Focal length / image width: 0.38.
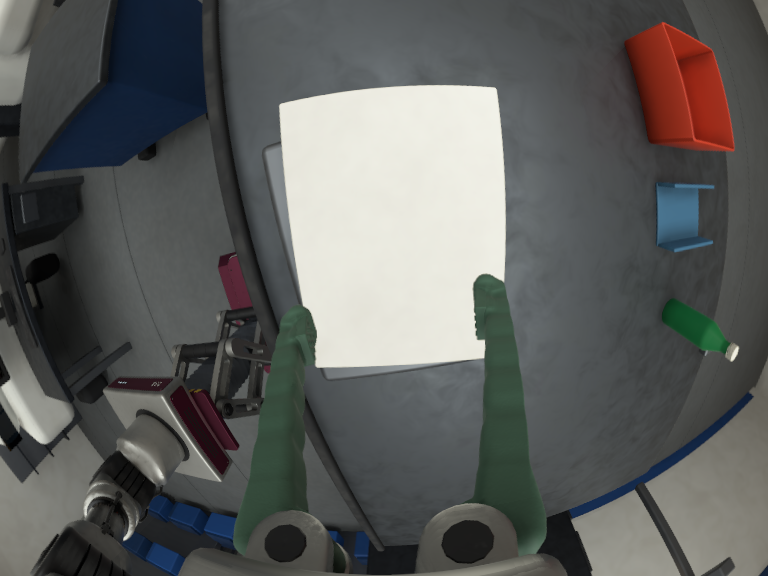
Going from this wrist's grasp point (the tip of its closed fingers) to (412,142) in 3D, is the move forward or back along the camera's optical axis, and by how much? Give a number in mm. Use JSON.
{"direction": "forward", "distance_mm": 76}

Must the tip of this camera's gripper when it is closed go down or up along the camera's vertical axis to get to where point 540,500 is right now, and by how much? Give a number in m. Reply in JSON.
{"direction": "down", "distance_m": 0.031}

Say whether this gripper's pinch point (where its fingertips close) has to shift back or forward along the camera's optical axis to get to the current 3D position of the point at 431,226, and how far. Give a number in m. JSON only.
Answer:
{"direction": "forward", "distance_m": 0.101}

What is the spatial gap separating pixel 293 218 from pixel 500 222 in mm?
208

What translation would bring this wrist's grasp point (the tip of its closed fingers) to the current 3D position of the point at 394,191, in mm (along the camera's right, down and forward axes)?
(5, -104, 92)

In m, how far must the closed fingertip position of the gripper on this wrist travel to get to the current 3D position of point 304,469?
0.11

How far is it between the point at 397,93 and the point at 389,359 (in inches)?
11.14

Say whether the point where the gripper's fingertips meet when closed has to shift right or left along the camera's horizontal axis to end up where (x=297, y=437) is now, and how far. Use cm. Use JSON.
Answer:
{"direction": "left", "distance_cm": 3.3}

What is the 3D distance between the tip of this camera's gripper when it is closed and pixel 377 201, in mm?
135

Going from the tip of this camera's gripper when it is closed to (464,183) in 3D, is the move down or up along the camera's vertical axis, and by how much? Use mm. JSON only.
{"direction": "up", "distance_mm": 113}

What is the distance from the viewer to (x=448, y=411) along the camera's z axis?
0.53 meters

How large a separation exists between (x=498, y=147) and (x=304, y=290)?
24.8 centimetres

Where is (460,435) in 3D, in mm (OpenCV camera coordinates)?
(165, 318, 554)

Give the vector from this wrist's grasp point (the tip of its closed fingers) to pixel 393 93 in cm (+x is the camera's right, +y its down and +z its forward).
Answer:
(0.4, -19.7, 6.0)

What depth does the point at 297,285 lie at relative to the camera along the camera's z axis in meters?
0.32

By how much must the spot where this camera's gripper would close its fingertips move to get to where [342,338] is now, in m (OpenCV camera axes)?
(-0.051, 0.044, 0.145)

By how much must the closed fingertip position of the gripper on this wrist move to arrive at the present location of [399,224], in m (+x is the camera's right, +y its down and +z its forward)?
(0.010, -0.074, 0.102)

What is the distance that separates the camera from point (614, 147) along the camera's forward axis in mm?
350

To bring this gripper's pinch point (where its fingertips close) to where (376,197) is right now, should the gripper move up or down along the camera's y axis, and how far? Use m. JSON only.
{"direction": "up", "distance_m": 0.099}

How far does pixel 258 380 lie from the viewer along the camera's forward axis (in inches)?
33.20
